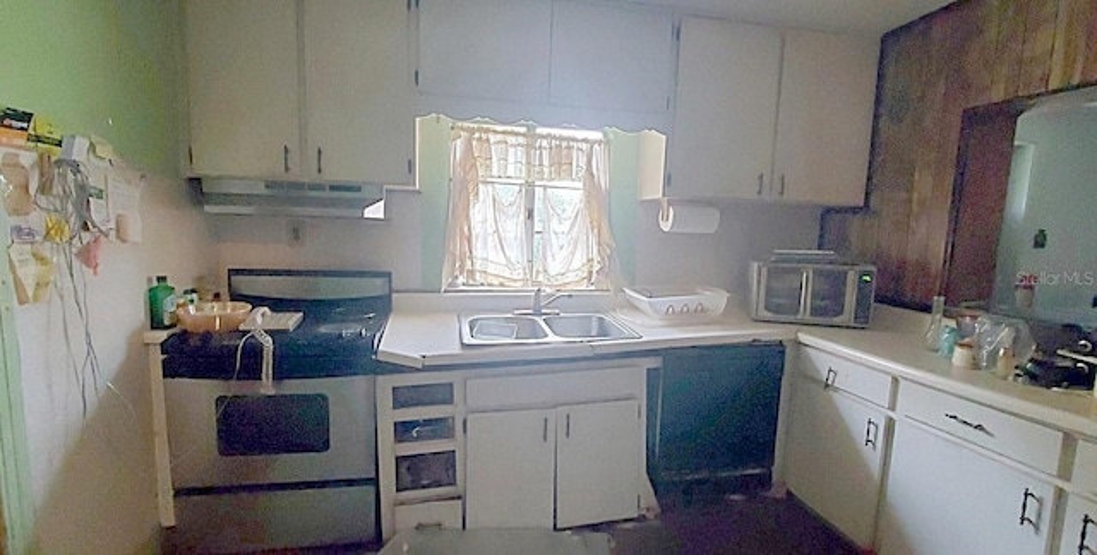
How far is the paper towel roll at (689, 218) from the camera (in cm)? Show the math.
Endpoints: (657, 217), (720, 221)
Physical size ≈ 32.3 cm
Size in the image = √((720 - 657)² + (221 - 217)²) = 63 px
Focal length ≈ 500 px
Distance from the camera = focal length × physical size / size in the image = 500 × 32.3 / 63 = 256.3 cm
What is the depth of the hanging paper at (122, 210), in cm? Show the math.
Endpoints: (123, 168), (125, 243)
Physical size ≈ 24.4 cm
Size in the image = √((125 - 123)² + (243 - 168)²) = 75 px
Distance from the camera = focal length × physical size / size in the image = 500 × 24.4 / 75 = 162.7 cm
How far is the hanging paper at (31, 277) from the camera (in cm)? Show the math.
Endpoints: (30, 242), (30, 304)
Physical size ≈ 15.5 cm
Size in the image = 304 - 242 = 62 px
Distance from the camera = focal length × physical size / size in the image = 500 × 15.5 / 62 = 125.0 cm
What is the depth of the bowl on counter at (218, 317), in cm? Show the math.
Endpoints: (175, 316), (251, 312)
Physical size ≈ 28.7 cm
Size in the image = √((251 - 175)² + (316 - 312)²) = 76 px
Distance from the camera = focal length × physical size / size in the image = 500 × 28.7 / 76 = 188.8 cm
